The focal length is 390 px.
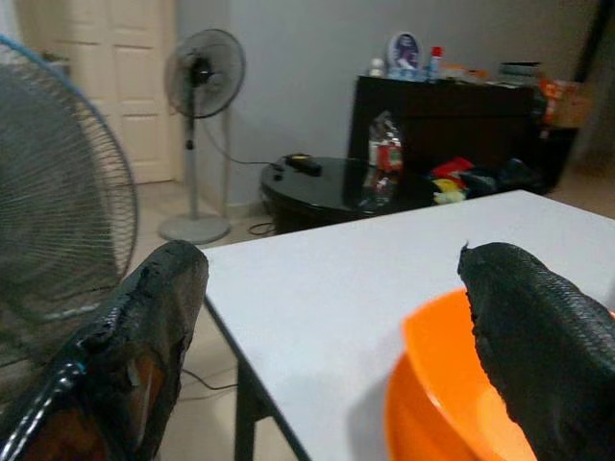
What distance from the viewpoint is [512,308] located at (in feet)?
0.25

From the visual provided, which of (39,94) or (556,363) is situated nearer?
(556,363)

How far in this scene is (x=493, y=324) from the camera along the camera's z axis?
0.274 feet

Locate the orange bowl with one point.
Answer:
(443, 402)

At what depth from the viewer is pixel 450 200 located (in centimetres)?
127.9

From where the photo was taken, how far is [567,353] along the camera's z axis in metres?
0.06

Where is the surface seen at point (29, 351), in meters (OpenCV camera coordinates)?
(-0.419, 0.183, 0.580)

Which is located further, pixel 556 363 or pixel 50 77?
pixel 50 77

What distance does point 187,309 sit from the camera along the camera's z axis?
0.280ft

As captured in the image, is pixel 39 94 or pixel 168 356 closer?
pixel 168 356

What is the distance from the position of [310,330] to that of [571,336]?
301 millimetres

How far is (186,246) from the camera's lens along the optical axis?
0.298 ft

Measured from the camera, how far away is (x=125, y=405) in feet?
0.21

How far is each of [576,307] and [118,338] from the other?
7.6 centimetres

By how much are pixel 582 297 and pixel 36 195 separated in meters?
0.61

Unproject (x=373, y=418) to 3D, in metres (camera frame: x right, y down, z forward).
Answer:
(0.044, 0.129, 0.265)

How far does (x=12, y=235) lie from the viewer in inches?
20.14
